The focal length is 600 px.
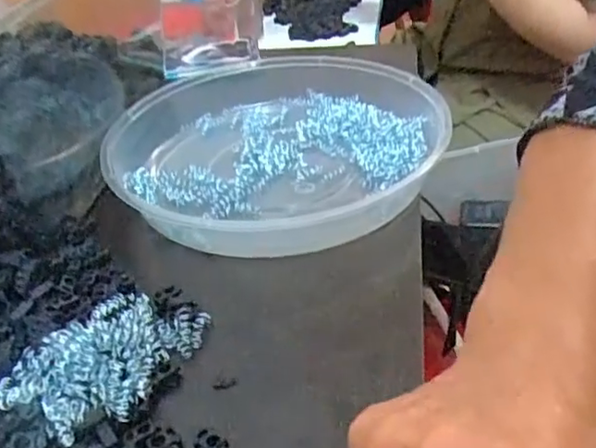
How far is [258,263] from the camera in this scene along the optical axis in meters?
0.36

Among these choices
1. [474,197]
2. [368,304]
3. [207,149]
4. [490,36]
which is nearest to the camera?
[368,304]

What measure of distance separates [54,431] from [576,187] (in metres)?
0.24

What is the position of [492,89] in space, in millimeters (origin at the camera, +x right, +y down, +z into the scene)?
(276, -190, 852)

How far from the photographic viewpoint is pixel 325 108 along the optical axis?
0.49 m

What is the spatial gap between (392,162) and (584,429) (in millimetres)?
273

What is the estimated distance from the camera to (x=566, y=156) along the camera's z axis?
0.27 metres

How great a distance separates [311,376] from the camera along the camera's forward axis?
295 mm

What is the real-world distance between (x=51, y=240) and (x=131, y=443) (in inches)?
6.16

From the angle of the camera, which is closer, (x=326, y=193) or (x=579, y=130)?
(x=579, y=130)

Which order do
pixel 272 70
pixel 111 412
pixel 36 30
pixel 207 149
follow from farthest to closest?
pixel 272 70
pixel 207 149
pixel 36 30
pixel 111 412

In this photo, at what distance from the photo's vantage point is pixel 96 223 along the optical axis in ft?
1.31

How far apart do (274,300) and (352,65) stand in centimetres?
24.6

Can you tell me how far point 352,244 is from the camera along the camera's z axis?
364 millimetres

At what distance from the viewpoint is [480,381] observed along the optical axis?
7.21 inches

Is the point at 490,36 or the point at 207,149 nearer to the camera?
the point at 207,149

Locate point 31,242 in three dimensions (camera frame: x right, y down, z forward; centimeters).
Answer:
(-15.5, 1.1, 35.4)

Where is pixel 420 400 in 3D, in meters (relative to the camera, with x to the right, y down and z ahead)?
(0.037, 0.053, 0.183)

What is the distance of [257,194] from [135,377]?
6.46 inches

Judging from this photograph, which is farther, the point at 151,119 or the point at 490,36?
the point at 490,36

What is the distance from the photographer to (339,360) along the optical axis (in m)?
0.30

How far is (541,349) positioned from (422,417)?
4.9cm

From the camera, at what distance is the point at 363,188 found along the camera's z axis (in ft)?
1.32
